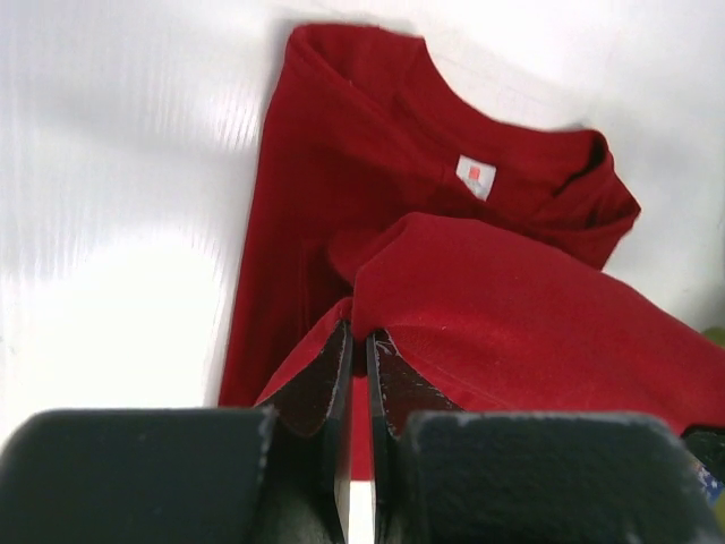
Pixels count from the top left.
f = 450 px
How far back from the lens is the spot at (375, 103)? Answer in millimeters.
roughly 210 millimetres

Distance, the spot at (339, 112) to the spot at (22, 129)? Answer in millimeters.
roughly 129 millimetres

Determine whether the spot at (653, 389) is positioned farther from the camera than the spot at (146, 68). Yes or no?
yes

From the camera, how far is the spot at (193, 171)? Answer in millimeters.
roughly 203 millimetres

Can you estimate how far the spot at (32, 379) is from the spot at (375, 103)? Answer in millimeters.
roughly 210 millimetres

